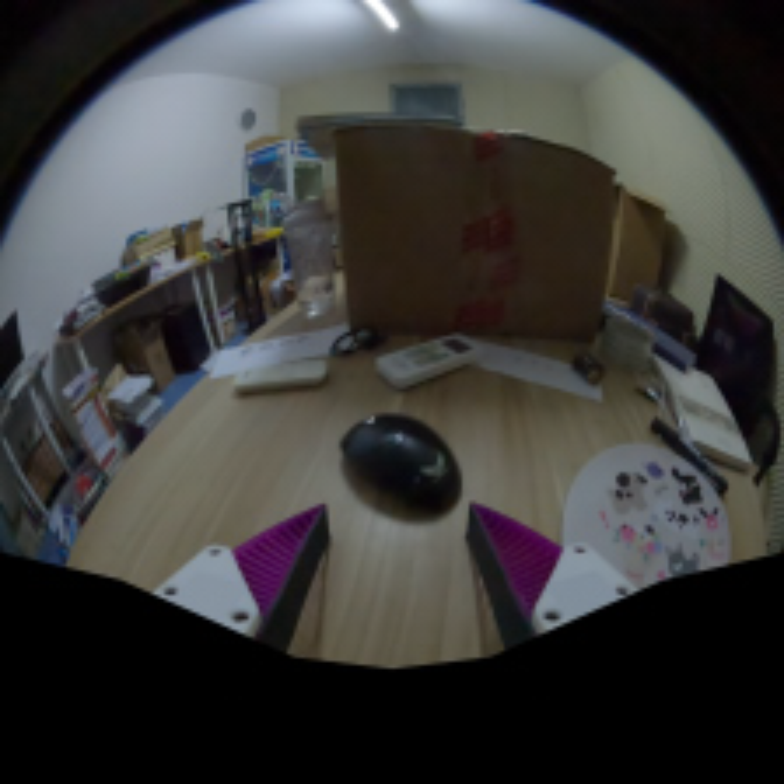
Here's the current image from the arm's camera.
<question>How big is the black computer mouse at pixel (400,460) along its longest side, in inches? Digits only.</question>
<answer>3.8</answer>
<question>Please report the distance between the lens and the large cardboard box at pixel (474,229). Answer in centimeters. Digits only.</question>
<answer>35.6</answer>
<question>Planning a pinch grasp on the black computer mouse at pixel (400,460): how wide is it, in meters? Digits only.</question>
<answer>0.059</answer>
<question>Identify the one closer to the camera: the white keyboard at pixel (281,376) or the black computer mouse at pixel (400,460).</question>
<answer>black computer mouse</answer>
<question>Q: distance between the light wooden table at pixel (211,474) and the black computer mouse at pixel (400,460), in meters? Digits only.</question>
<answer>0.174</answer>
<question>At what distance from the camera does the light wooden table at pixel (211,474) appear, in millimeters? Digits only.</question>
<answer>236</answer>
